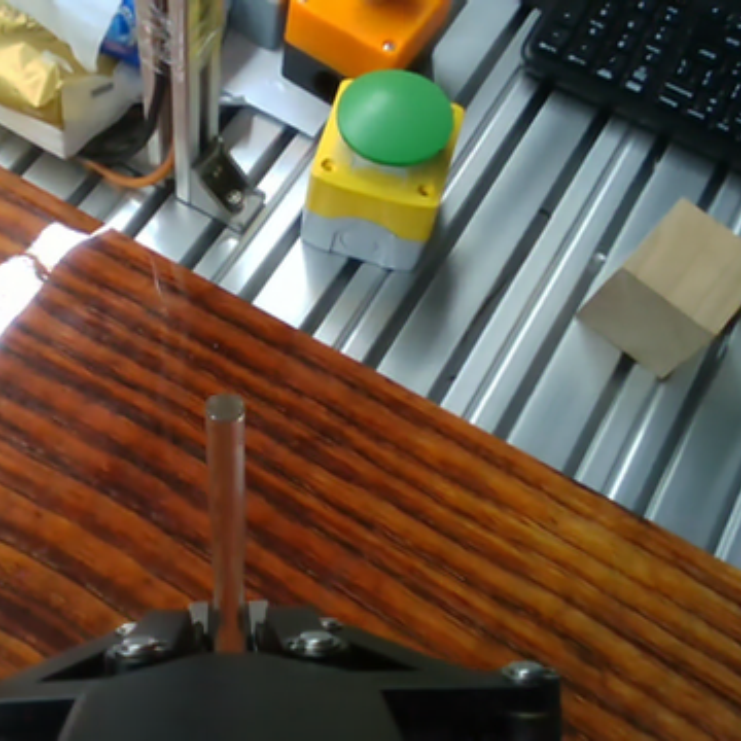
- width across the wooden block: 0.06 m
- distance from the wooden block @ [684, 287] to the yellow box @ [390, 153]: 0.17 m
